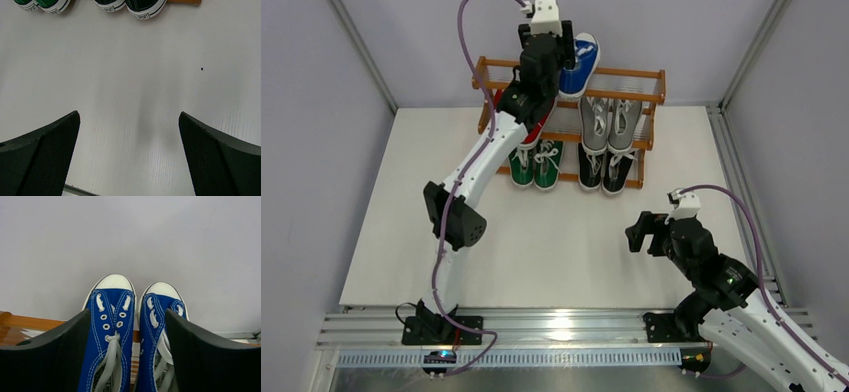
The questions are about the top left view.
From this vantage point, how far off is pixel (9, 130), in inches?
15.1 in
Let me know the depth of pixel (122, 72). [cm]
32.2 cm
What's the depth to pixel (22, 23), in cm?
41.9 cm
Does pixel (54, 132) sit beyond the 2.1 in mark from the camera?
Yes
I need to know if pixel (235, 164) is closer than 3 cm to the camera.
No
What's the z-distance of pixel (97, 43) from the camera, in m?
0.347 m
